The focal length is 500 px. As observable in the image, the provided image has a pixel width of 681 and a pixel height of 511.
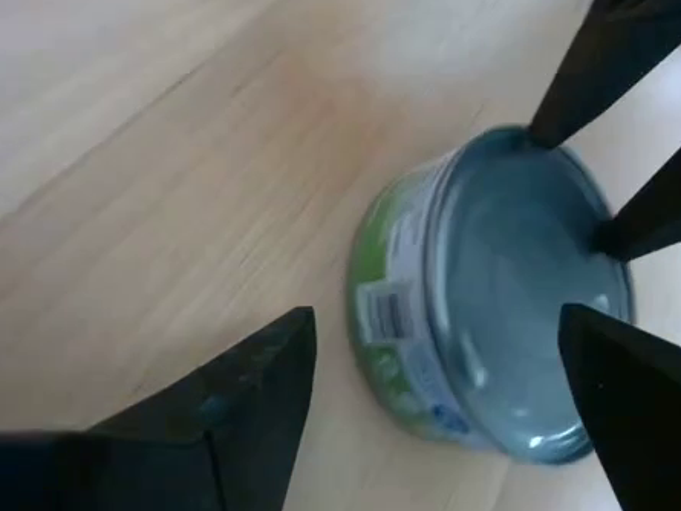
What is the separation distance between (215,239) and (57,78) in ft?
0.139

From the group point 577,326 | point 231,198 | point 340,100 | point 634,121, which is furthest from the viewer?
point 634,121

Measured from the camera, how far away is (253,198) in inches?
4.66

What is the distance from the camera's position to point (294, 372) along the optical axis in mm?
93

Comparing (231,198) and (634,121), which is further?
(634,121)

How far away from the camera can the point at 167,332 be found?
10.3 cm

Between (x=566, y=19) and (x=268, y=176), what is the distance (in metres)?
0.187

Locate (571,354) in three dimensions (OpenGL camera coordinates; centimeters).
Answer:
(4.6, -2.0, -9.6)

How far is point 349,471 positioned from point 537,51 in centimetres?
18.2

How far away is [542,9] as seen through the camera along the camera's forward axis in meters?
0.213

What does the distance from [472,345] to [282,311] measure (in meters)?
0.044

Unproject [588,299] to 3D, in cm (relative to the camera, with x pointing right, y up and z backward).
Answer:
(7.0, -1.2, -13.5)

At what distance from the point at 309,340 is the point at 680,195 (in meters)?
0.119

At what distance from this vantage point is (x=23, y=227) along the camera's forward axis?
3.65 inches

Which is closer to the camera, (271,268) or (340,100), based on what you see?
(271,268)

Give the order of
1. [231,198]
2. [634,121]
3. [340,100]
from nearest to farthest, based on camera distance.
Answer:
[231,198] < [340,100] < [634,121]

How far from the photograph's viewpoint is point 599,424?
0.281 feet

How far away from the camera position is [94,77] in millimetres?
104

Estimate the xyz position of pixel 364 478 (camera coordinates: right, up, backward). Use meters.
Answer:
(0.006, -0.054, -0.121)

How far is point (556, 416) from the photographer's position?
4.51 inches

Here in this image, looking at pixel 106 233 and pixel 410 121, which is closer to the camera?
pixel 106 233

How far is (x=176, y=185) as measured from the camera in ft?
0.357

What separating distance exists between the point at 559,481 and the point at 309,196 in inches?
5.00
